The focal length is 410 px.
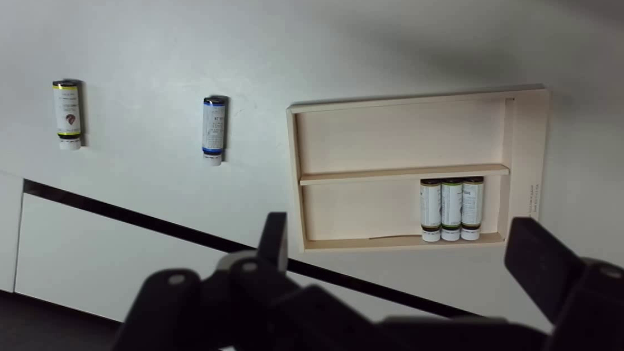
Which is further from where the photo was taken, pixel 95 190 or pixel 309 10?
pixel 95 190

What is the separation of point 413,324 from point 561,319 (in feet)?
0.104

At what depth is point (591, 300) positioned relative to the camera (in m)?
0.093

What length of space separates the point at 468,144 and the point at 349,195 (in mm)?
154

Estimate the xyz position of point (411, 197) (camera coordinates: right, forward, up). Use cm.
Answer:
(12.4, 50.6, -2.8)

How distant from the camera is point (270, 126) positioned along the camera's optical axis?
0.493 metres

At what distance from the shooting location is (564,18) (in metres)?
0.440

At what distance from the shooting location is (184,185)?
519mm

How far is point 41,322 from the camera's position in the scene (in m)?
0.569

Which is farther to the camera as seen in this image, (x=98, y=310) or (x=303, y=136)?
(x=98, y=310)

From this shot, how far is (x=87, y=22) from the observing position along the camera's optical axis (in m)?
0.470

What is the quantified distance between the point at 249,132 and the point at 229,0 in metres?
0.147

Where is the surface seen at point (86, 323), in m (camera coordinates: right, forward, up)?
(-0.317, 0.584, -0.209)

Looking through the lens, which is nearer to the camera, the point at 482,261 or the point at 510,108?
the point at 510,108

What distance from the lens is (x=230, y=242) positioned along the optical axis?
539 mm

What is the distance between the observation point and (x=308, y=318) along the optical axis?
0.087 m

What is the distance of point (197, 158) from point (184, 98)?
0.072m
